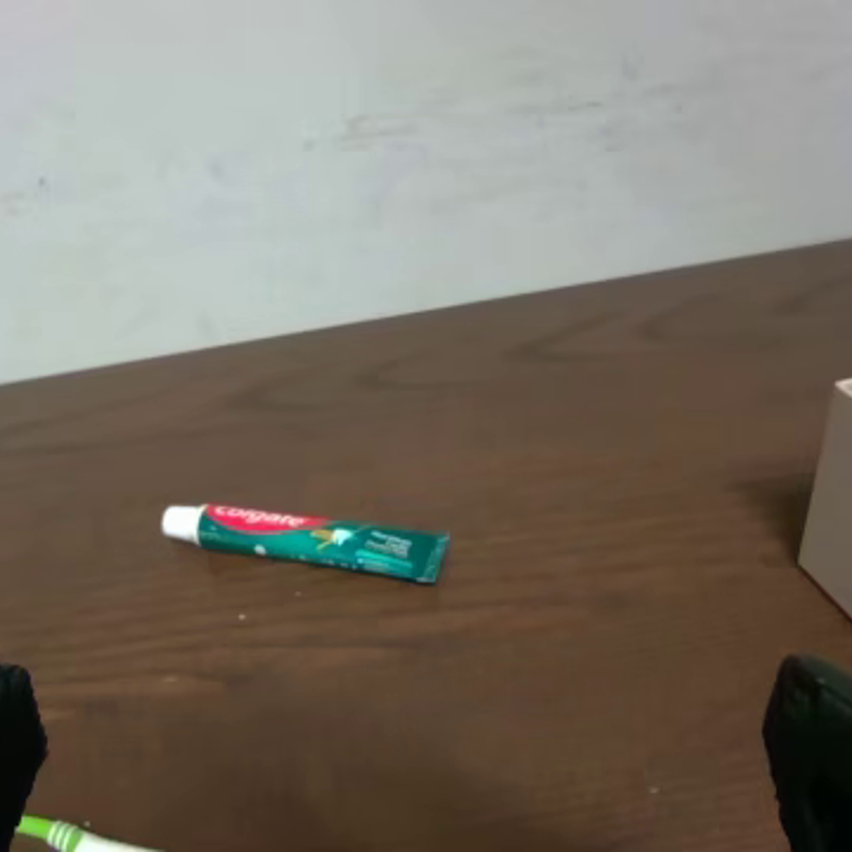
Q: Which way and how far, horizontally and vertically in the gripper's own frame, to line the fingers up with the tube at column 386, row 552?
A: right by 1 millimeter / down by 141 millimeters
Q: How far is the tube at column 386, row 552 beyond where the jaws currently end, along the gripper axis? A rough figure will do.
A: 230 millimeters
